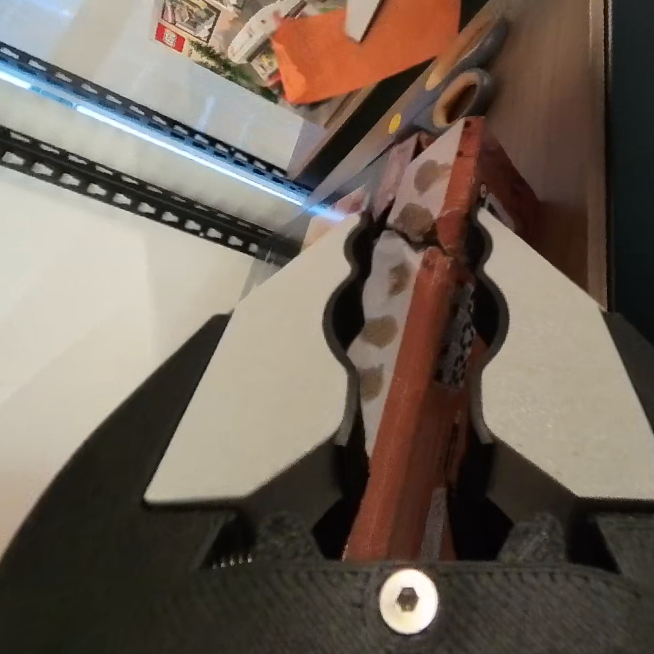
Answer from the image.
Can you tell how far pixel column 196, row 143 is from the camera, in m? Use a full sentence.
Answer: The z-distance from the camera to pixel column 196, row 143 is 0.750m.
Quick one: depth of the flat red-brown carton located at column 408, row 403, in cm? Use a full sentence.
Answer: Measured from the camera, the flat red-brown carton located at column 408, row 403 is 13.4cm away.
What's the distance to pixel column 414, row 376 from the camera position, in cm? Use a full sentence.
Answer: In camera coordinates, pixel column 414, row 376 has a depth of 13.4cm.
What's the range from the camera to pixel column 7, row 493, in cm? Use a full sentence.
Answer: The depth of pixel column 7, row 493 is 63.6cm.
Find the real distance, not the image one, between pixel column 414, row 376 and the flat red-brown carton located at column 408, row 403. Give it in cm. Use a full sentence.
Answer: In the real scene, pixel column 414, row 376 and the flat red-brown carton located at column 408, row 403 are separated by 0.7cm, point to point.
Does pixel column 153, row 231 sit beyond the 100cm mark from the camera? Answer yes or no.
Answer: No
